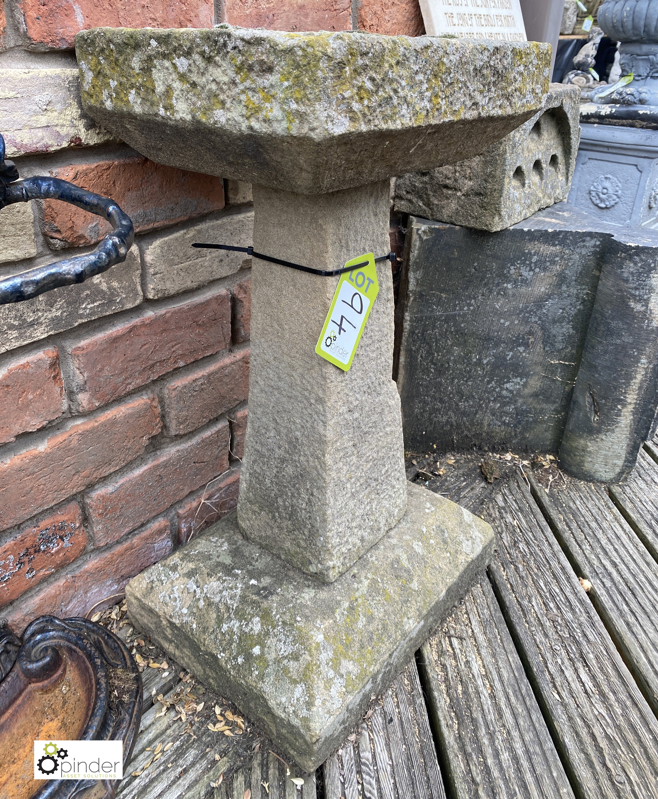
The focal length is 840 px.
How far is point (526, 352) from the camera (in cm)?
128.8
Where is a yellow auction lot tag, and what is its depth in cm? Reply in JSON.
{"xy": [349, 312], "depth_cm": 81.2}
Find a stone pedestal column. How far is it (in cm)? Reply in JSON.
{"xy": [311, 398], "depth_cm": 82.9}
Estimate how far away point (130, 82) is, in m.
0.692
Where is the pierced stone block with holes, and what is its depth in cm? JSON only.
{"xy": [502, 173], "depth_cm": 113.1}
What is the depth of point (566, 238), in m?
1.202
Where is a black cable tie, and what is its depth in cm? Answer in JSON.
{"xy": [295, 265], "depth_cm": 78.7}
